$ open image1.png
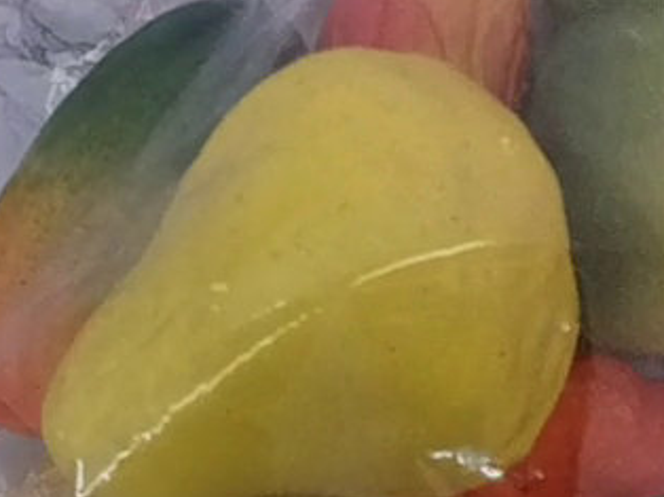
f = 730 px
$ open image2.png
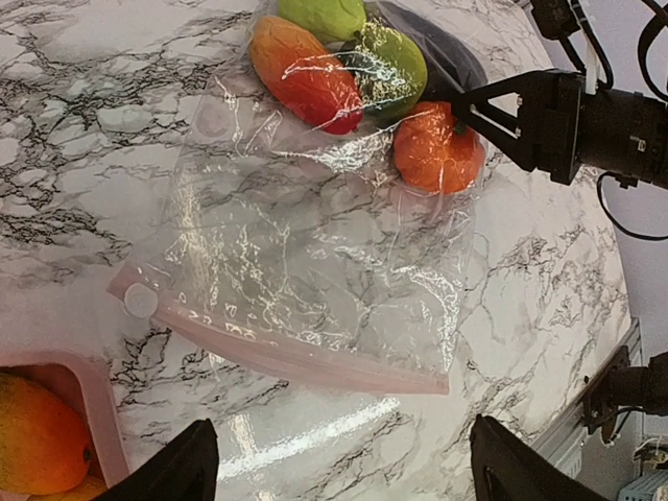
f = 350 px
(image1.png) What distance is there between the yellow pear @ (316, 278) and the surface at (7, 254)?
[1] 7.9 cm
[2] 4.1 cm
[1] 7.9 cm
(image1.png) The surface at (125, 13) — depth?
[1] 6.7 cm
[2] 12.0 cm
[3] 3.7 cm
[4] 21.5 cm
[4] 21.5 cm
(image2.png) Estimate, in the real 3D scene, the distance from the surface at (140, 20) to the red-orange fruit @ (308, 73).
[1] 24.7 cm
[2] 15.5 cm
[2] 15.5 cm
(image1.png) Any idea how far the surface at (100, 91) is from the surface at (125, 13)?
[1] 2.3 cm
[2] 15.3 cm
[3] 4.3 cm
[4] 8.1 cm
[4] 8.1 cm
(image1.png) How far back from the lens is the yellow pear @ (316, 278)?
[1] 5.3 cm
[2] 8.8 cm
[2] 8.8 cm
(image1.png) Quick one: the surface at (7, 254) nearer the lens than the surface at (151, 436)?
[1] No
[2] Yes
[1] No
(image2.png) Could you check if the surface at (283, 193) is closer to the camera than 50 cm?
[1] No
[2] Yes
[2] Yes
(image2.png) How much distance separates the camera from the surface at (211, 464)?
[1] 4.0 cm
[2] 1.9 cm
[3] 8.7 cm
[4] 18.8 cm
[3] 8.7 cm
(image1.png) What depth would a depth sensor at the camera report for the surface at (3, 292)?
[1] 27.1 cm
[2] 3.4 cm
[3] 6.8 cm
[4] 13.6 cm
[4] 13.6 cm
